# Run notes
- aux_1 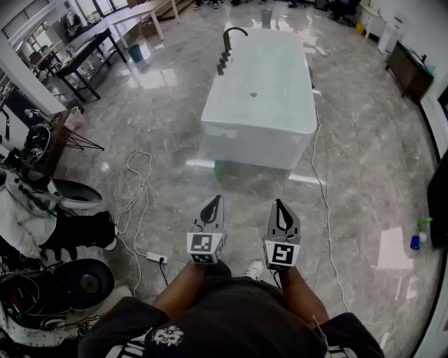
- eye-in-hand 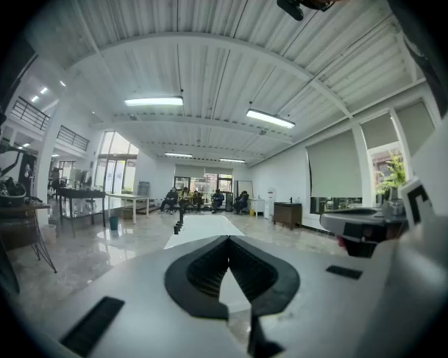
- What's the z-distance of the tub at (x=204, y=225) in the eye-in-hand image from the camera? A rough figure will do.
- That's 1.6 m.
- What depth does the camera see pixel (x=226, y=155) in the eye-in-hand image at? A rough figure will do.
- The depth is 5.4 m.
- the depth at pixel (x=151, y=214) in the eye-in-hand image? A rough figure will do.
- It's about 4.2 m away.
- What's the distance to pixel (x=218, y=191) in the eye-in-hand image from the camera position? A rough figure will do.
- 6.0 m or so.
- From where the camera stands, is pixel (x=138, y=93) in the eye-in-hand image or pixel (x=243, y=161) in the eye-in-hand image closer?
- Pixel (x=138, y=93) in the eye-in-hand image, by the look of it.
